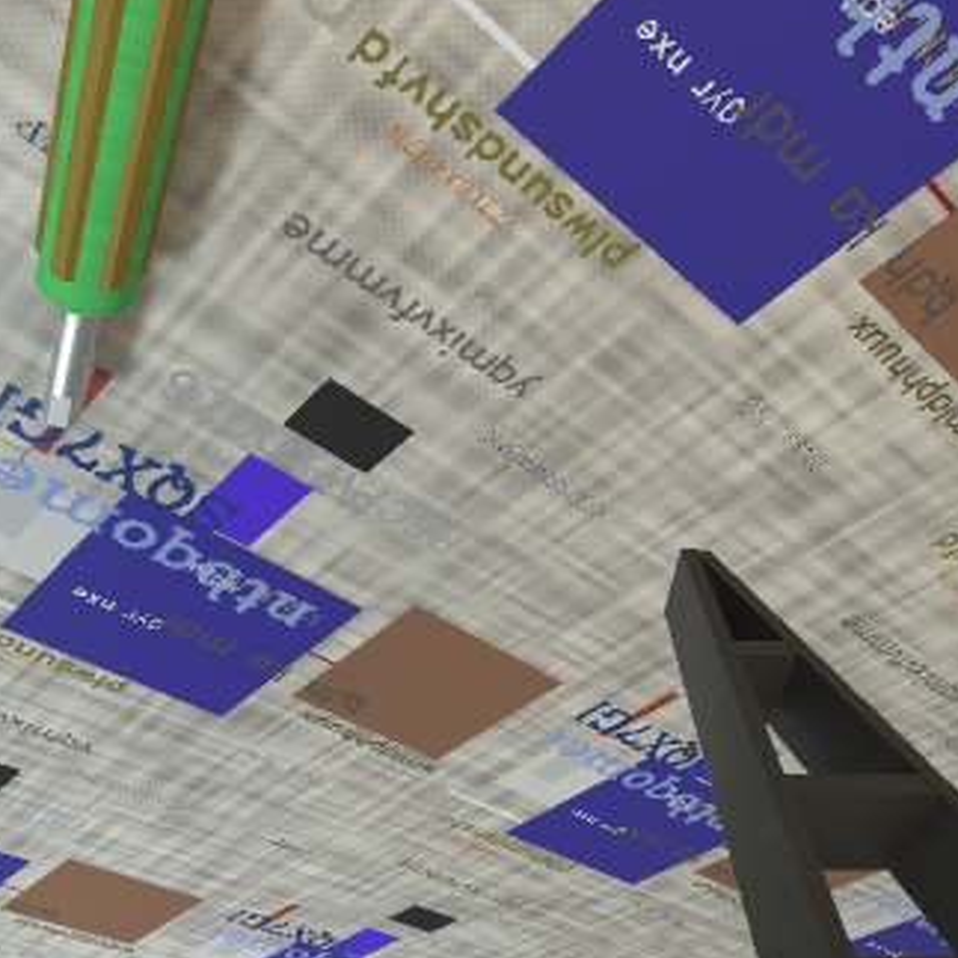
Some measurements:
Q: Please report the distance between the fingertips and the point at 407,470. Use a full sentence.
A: The gap from the gripper tips to the point at 407,470 is around 14 centimetres.
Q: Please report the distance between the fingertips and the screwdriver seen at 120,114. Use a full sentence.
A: The gap from the gripper tips to the screwdriver seen at 120,114 is around 10 centimetres.
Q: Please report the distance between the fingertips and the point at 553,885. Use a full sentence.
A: The gap from the gripper tips to the point at 553,885 is around 37 centimetres.
